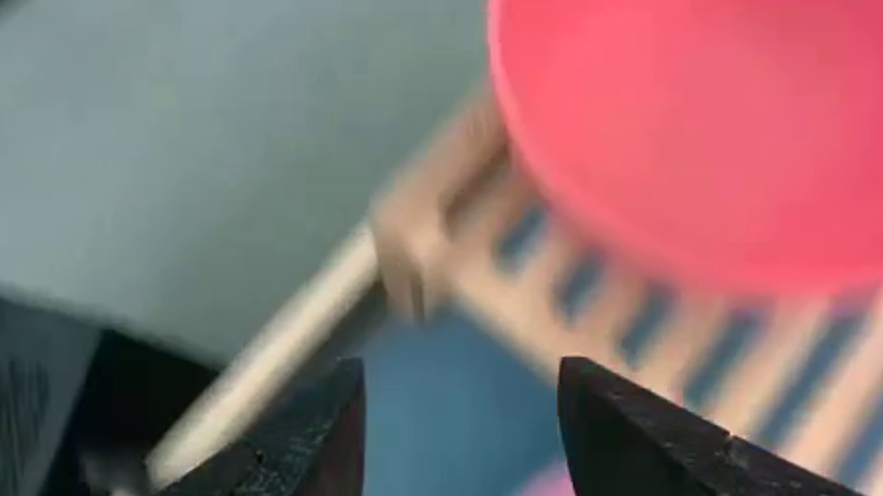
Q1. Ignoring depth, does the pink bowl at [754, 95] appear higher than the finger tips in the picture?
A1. Yes.

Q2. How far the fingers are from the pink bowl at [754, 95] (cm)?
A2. ~21.1 cm.

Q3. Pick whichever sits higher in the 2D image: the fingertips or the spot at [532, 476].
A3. The fingertips.

